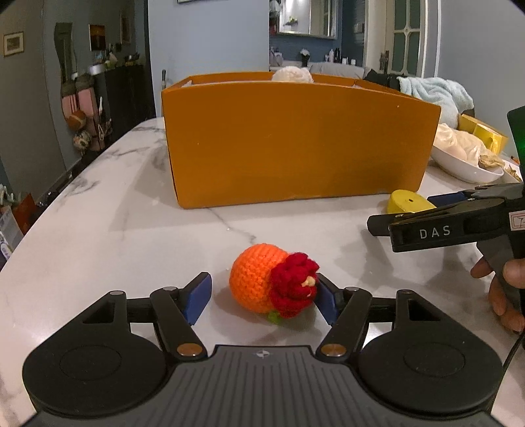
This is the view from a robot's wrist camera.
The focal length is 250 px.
### Give me the width of the crocheted toy at pixel x=276, y=282, please. I need it in millimetres. Answer in a sentence.
The width across the crocheted toy at pixel x=276, y=282 works out to 45 millimetres.

### Along the viewing direction, how far away is the crocheted toy at pixel x=276, y=282 in millimetres? Answer in a sentence.
The camera sees the crocheted toy at pixel x=276, y=282 at a depth of 114 millimetres.

### How far does the red flower lie from the point of view of this shot in millimetres? Answer in a sentence.
By my estimate, the red flower is 110 millimetres from the camera.

### In three-dimensional space, how far apart are the red flower at pixel x=294, y=278 and the orange box at pixel x=248, y=138 in millimetres? Answer in a sentence.
Measured in 3D, the distance from the red flower at pixel x=294, y=278 to the orange box at pixel x=248, y=138 is 125 millimetres.

